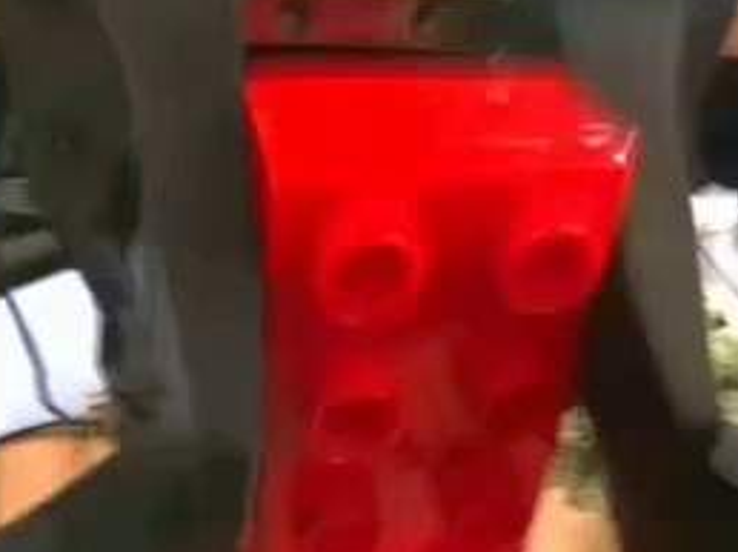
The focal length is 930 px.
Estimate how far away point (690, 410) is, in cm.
8.4
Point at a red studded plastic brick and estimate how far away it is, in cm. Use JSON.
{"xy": [444, 173], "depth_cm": 7.9}
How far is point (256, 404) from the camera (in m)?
0.089
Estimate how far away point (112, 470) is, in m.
0.080
